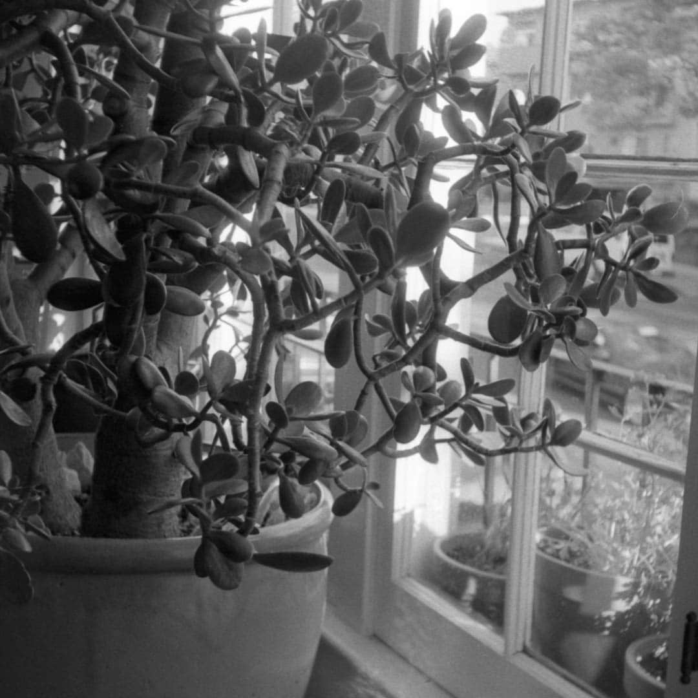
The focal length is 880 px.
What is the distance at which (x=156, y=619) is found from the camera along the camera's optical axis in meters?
0.70

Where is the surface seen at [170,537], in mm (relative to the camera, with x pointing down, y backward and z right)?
(170, -792, -161)

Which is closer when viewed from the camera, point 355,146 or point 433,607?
point 355,146

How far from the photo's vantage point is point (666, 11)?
2.82 feet

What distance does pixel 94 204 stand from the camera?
0.48 m

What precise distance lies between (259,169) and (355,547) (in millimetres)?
732

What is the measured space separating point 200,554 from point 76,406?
4.09ft

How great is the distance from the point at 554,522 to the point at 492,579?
0.50 feet

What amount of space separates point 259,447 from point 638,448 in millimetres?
549

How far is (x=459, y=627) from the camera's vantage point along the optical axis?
3.68ft

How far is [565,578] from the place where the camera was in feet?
3.34

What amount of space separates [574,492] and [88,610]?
22.8 inches

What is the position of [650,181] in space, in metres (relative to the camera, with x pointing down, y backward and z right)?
(-0.17, -0.89, 0.30)

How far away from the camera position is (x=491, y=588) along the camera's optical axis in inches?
45.3

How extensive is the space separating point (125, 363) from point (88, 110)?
1.84 feet

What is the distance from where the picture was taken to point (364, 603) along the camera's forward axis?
128 centimetres

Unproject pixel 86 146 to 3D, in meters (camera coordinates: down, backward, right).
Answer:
(-0.11, -0.47, -0.14)

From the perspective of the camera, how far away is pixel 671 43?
33.8 inches

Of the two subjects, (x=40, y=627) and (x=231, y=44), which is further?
(x=40, y=627)

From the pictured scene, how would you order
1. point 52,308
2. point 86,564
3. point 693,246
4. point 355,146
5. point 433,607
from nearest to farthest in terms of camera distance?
point 355,146, point 86,564, point 693,246, point 433,607, point 52,308

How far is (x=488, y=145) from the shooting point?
1.97 feet

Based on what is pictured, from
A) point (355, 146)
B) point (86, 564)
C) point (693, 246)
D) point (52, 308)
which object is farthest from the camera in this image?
point (52, 308)

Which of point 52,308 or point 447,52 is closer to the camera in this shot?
point 447,52
